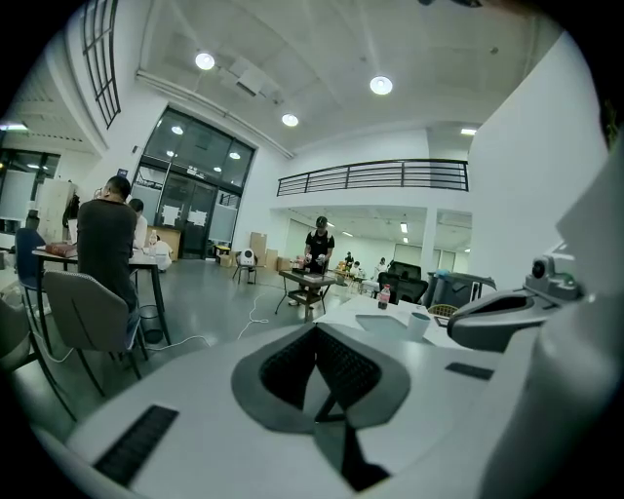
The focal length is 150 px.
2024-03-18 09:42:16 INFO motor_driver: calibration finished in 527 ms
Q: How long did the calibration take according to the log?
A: The calibration took 527 ms.
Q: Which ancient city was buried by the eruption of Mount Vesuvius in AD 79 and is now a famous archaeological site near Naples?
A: The city was Pompeii.
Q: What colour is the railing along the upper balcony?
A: Black
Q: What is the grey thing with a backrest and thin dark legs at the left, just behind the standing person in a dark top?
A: It is a chair.
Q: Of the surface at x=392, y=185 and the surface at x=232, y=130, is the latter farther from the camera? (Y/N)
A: Y
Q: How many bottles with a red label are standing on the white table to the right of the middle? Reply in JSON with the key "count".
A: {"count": 1}
